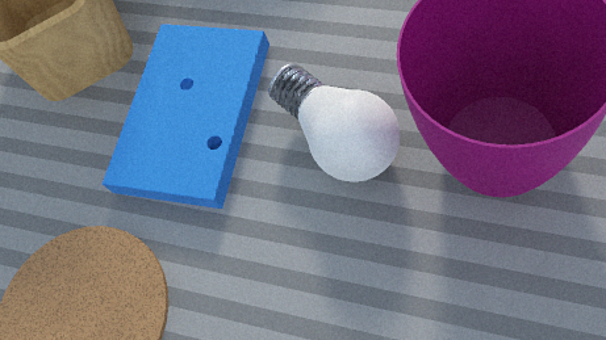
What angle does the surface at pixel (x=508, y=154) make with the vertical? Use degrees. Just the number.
1
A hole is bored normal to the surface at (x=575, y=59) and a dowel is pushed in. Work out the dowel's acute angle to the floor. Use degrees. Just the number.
9
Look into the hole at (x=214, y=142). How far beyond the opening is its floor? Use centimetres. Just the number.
1.1
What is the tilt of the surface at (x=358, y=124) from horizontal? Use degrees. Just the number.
19
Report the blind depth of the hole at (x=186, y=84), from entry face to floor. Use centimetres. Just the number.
0.4
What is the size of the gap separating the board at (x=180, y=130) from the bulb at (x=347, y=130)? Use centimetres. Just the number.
2.1
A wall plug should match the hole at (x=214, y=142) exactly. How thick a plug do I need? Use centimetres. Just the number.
0.9
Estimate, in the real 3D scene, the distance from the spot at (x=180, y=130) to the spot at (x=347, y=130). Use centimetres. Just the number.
11.5
